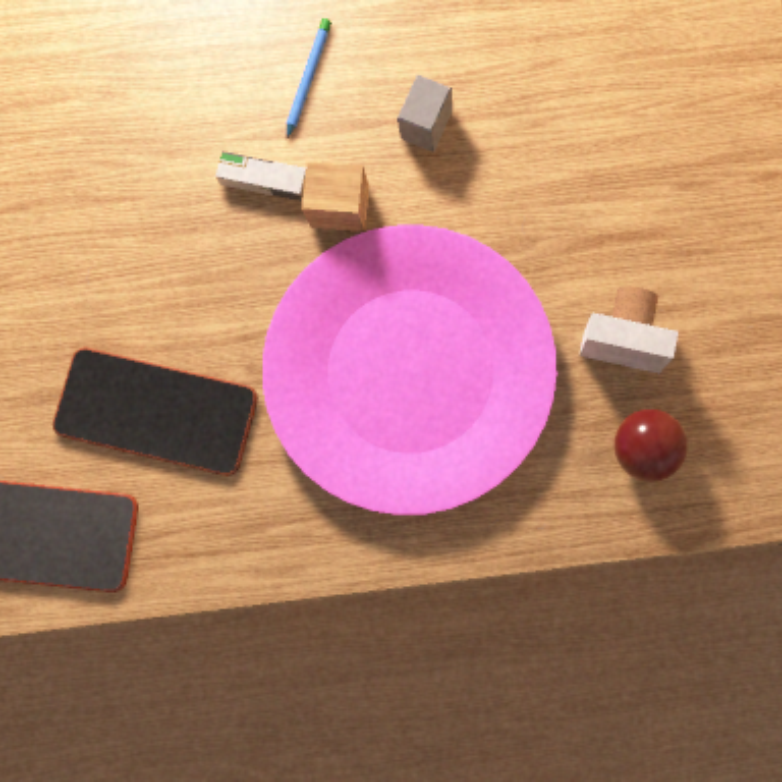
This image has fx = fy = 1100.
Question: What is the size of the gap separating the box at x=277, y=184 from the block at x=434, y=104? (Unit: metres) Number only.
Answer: 0.082

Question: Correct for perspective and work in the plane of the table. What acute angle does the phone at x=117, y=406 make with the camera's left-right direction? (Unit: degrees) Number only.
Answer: 14

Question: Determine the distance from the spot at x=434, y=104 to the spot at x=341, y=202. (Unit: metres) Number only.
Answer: 0.110

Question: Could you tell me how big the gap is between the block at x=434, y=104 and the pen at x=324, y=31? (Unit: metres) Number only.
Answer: 0.087

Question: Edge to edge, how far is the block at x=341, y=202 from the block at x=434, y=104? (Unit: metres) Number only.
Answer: 0.048

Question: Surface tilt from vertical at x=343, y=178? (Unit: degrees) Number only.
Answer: 90

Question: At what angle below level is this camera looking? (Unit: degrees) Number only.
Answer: 80

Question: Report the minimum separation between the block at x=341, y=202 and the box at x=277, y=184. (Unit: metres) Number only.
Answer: 0.006

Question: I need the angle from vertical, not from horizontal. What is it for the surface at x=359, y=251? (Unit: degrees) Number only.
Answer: 67

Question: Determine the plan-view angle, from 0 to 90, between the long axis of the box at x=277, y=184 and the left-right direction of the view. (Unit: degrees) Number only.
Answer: 13

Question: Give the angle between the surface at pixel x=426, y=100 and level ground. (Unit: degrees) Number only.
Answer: 0

